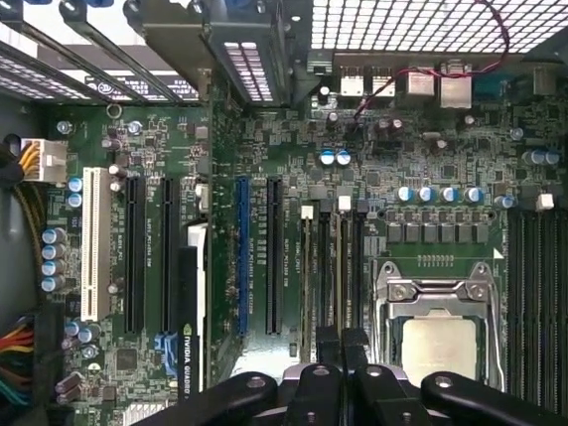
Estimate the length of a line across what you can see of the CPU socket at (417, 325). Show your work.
True size ~ 7.4 cm
Edge pixels: (373, 325), (498, 325)
Apparent size = 498 - 373 = 125 px
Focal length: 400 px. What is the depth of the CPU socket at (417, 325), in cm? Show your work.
Depth = focal length * true size / apparent size = 400 * 7.4 / 125 = 23.7 cm
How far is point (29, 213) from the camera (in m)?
0.219
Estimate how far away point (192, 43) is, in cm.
13.8
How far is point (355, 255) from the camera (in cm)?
23.2
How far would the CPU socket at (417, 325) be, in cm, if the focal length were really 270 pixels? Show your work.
Depth = focal length * true size / apparent size = 270 * 7.4 / 125 = 16.0 cm
